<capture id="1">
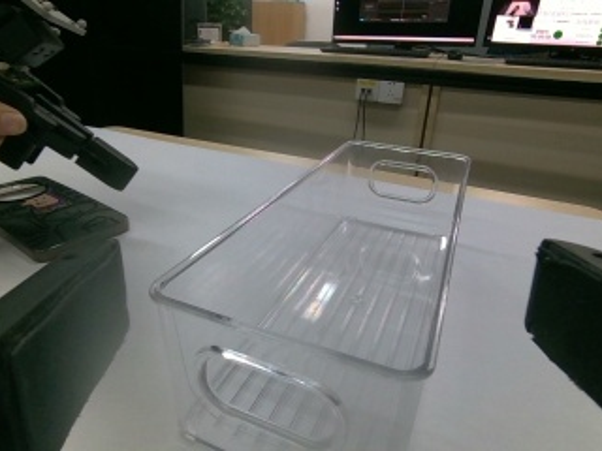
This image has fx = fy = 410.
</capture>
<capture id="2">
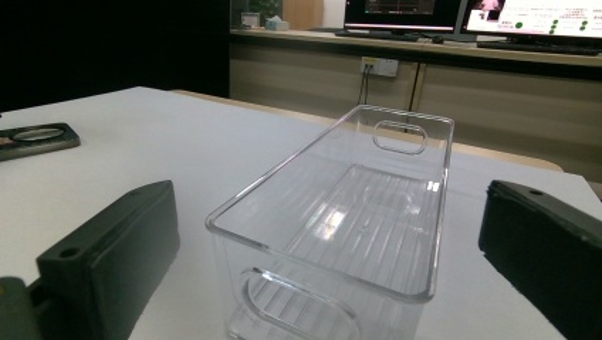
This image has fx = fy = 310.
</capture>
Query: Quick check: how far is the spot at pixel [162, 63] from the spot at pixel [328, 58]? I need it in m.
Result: about 0.80m
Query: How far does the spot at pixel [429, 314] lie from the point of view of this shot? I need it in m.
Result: about 0.19m
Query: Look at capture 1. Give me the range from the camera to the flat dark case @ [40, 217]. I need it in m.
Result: about 0.33m
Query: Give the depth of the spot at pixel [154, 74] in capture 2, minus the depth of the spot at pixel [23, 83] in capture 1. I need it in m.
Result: 1.11m
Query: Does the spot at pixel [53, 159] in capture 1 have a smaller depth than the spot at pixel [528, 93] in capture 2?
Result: yes
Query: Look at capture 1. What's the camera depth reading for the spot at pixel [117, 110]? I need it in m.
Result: about 1.51m
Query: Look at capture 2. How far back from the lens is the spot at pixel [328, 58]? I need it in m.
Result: about 1.56m
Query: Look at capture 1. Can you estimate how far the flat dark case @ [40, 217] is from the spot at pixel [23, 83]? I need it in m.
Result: about 0.11m
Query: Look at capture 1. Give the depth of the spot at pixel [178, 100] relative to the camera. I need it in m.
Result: about 1.43m
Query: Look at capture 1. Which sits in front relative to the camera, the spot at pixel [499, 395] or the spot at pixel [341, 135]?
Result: the spot at pixel [499, 395]
